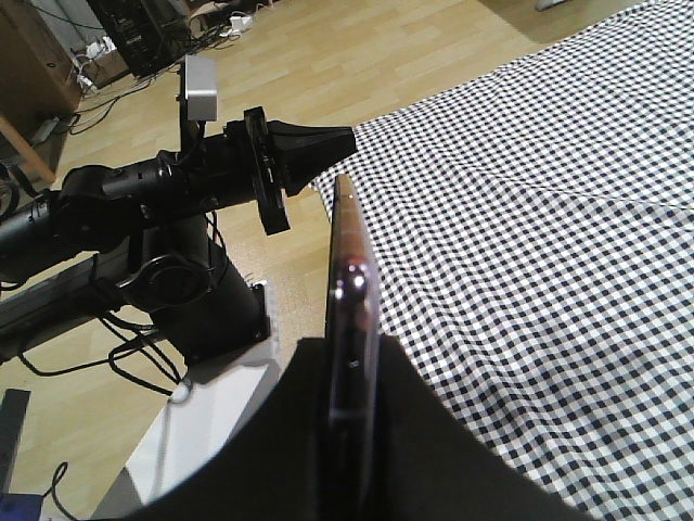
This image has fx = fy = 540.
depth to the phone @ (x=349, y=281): 10.5 centimetres
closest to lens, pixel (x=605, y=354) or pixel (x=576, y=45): pixel (x=605, y=354)
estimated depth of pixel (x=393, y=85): 239.7 centimetres
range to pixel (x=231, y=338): 55.9 centimetres
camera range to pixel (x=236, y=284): 54.5 centimetres
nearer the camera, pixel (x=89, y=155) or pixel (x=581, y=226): pixel (x=581, y=226)
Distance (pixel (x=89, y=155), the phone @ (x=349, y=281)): 302.1 centimetres
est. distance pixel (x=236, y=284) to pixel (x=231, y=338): 5.9 centimetres
